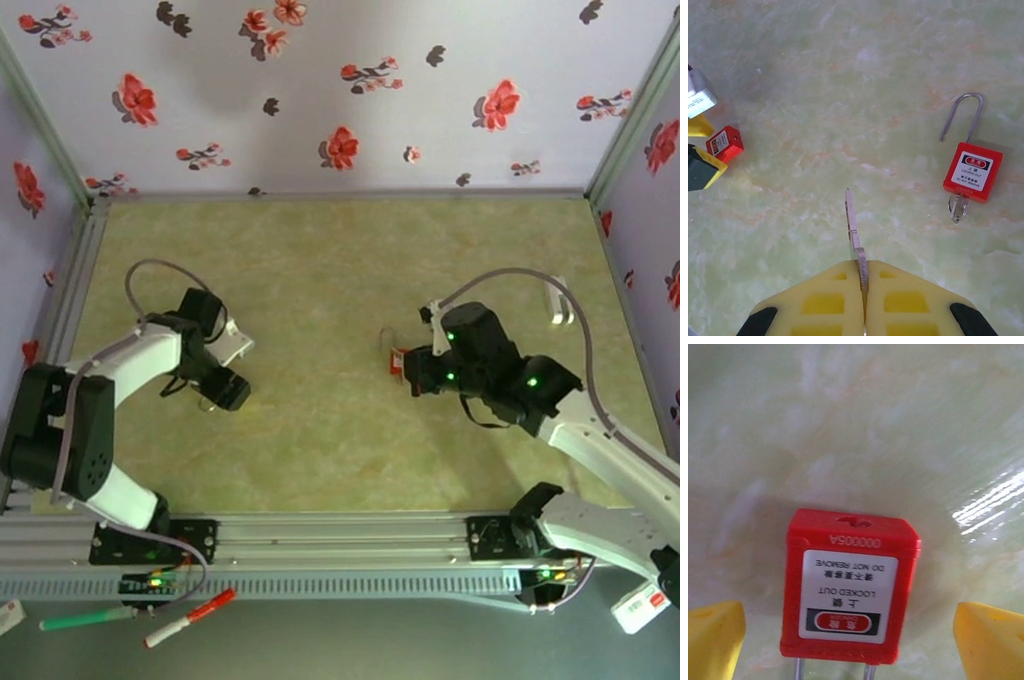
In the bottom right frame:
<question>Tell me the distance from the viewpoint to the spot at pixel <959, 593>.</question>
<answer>The z-distance from the camera to the spot at pixel <959, 593> is 4.2 in.</answer>
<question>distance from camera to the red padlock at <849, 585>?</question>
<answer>Looking through the camera, the red padlock at <849, 585> is about 3.2 in away.</answer>
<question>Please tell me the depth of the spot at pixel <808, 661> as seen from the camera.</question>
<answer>From the viewpoint of this photo, the spot at pixel <808, 661> is 4.4 in away.</answer>
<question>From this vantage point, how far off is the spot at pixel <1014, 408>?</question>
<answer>The camera sees the spot at pixel <1014, 408> at a depth of 3.6 in.</answer>
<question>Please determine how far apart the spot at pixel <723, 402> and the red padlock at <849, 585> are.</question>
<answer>The real-world distance between the spot at pixel <723, 402> and the red padlock at <849, 585> is approximately 2.7 in.</answer>
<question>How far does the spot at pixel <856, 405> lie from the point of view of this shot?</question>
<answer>The spot at pixel <856, 405> has a depth from the camera of 3.4 in.</answer>
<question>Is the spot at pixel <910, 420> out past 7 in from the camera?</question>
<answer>No.</answer>
